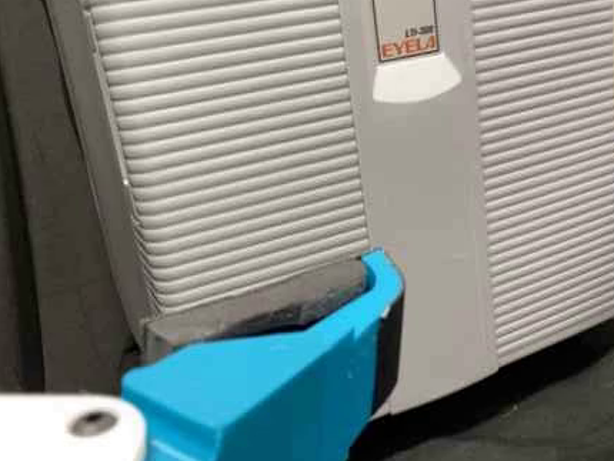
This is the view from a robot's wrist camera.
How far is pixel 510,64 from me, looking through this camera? about 35.7 cm
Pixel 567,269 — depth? about 40.8 cm
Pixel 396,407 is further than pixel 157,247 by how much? about 6.9 cm
